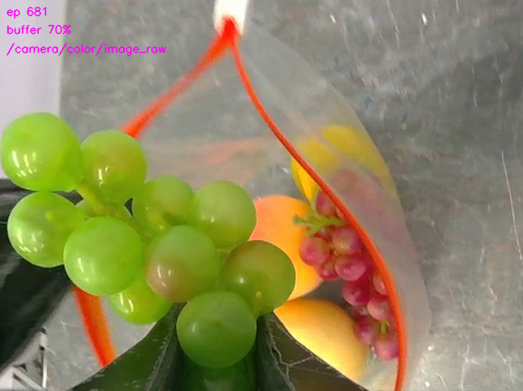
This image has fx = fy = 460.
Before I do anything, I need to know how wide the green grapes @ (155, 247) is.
1.9cm.
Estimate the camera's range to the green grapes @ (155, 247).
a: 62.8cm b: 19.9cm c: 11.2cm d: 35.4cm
c
